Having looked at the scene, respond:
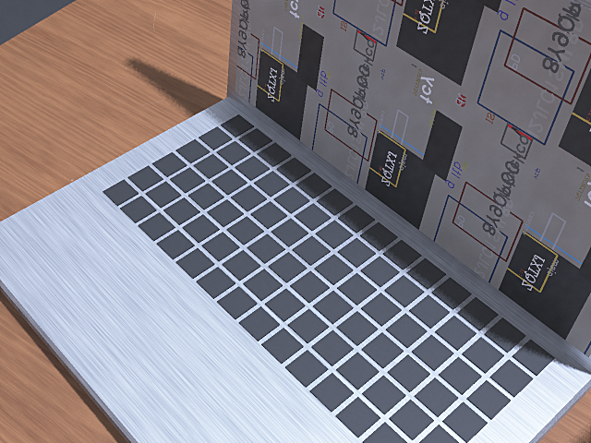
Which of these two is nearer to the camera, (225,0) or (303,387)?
(303,387)

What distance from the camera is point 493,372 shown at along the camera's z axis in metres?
0.429

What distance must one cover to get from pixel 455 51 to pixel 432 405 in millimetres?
179

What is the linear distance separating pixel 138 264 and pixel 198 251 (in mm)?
35

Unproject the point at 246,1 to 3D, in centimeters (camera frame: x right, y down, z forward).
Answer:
(-3.1, -13.9, 51.4)

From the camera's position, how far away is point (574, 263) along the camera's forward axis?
40.7cm

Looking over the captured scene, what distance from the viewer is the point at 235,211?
0.501m

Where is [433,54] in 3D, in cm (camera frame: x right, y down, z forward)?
(7.1, -8.6, 41.8)

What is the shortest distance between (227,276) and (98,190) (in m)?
0.109

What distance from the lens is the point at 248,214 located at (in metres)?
0.501

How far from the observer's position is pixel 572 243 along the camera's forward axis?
40.3 centimetres

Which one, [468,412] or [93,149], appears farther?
[93,149]

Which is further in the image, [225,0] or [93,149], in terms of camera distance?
[225,0]

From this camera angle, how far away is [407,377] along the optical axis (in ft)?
1.394

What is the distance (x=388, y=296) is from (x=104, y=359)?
159 millimetres

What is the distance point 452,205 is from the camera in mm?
454

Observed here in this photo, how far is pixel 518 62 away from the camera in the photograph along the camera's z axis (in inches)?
15.01
